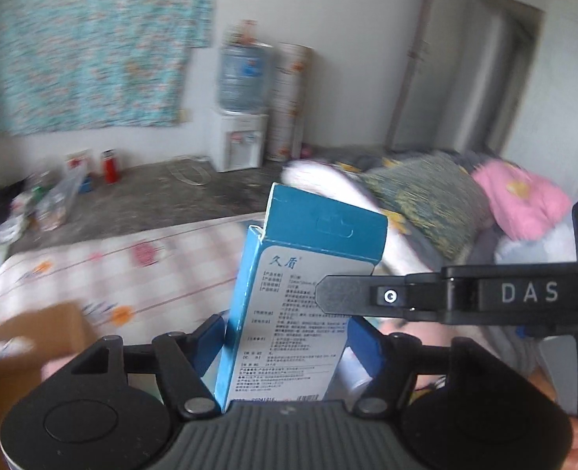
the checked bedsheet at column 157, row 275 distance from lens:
0.438 m
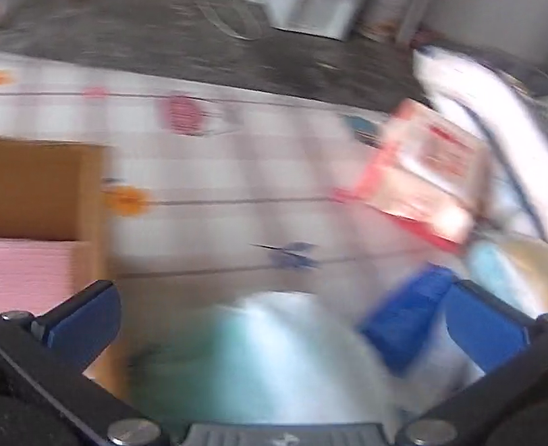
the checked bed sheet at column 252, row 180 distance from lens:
0.481 m
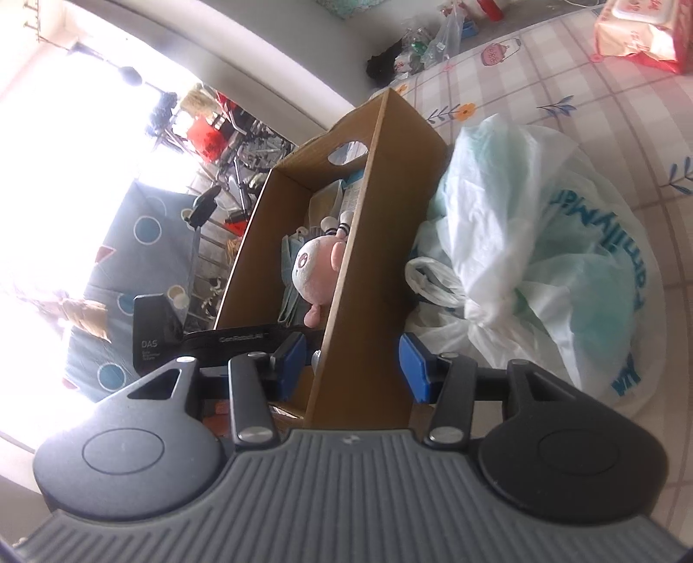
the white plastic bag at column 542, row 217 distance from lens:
0.182 m
